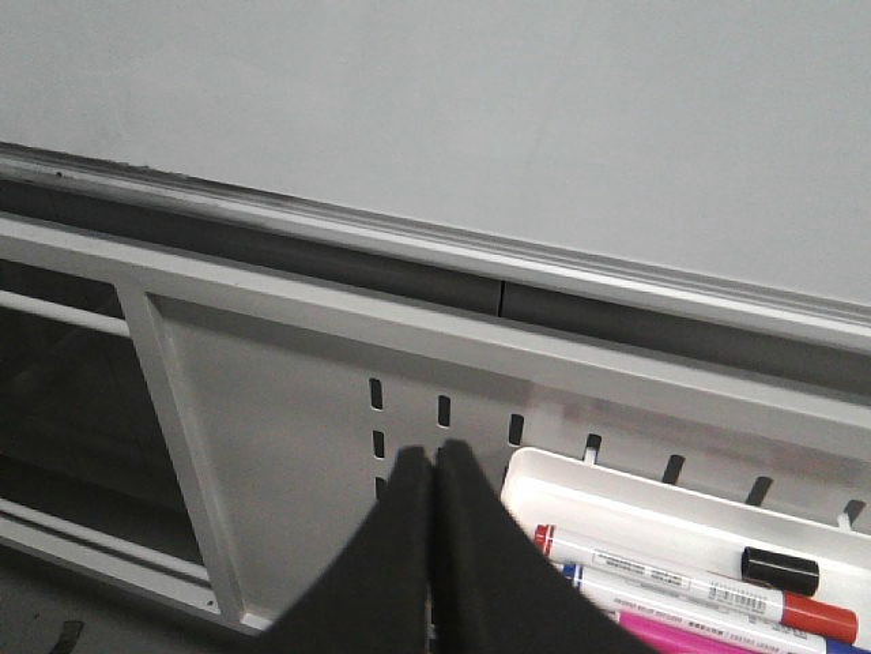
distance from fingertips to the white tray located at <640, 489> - 10.4 inches
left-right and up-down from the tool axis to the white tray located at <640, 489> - 4.2 inches to the right, 5.5 inches down
